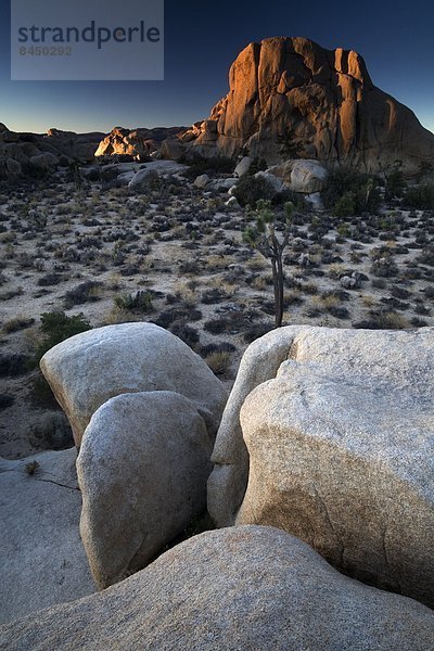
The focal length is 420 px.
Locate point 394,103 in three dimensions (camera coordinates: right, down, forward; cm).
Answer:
(2261, -2828, 5347)

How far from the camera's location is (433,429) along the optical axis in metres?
3.26

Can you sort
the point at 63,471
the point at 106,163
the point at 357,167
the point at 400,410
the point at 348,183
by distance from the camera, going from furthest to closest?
the point at 106,163, the point at 357,167, the point at 348,183, the point at 63,471, the point at 400,410

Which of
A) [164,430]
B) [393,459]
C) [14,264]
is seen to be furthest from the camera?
[14,264]

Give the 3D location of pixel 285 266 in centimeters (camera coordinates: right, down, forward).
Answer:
(301, -258, 1830)

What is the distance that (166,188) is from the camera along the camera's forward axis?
129 feet

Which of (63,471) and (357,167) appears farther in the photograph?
(357,167)

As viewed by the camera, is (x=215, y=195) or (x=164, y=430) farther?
(x=215, y=195)

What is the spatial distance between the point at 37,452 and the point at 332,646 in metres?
6.77

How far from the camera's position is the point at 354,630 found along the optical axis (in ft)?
7.07

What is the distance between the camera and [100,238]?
2275cm

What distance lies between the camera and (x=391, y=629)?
86.9 inches

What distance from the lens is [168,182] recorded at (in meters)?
41.9

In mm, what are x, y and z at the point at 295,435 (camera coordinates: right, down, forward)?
(648, 907, 3453)

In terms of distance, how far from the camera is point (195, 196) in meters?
35.6

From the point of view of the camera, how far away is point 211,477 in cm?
514

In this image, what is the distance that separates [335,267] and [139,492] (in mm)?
15112

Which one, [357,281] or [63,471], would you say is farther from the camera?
[357,281]

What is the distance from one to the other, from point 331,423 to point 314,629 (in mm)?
1540

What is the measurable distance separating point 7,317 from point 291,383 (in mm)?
11863

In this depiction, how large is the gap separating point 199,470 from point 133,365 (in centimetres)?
185

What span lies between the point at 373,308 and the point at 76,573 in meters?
11.8

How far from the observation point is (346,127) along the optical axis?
53094 mm
